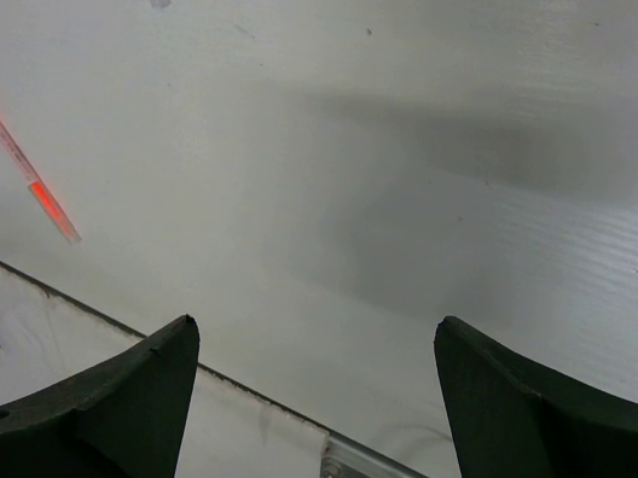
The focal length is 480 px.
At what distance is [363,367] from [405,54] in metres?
0.166

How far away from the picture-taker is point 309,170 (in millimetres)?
232

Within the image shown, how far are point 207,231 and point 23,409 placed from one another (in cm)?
21.2

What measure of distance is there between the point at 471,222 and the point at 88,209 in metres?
0.267

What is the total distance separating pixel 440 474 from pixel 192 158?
0.761ft

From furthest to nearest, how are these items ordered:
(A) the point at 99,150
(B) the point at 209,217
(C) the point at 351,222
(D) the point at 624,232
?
(A) the point at 99,150 → (B) the point at 209,217 → (C) the point at 351,222 → (D) the point at 624,232

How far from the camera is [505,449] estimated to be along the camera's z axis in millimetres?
91

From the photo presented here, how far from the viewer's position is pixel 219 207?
0.273 m

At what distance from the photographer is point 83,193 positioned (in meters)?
0.335

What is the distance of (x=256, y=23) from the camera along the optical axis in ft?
0.704

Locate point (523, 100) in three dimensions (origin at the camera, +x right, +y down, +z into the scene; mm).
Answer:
(74, -50, 173)

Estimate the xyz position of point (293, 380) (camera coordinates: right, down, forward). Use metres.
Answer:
(-0.017, 0.091, 0.303)

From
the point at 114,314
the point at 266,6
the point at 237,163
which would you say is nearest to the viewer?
the point at 266,6

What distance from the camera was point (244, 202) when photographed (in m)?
0.262

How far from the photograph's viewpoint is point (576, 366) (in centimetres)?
20.3

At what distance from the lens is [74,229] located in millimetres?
360

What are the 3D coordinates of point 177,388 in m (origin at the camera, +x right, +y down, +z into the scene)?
(-0.037, 0.039, 0.124)

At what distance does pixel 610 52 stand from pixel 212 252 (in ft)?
0.731

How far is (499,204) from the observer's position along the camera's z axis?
0.192 m

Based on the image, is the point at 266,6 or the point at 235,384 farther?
the point at 235,384

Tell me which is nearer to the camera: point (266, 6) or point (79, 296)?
point (266, 6)

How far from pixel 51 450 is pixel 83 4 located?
10.49 inches

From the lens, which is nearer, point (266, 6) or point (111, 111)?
point (266, 6)
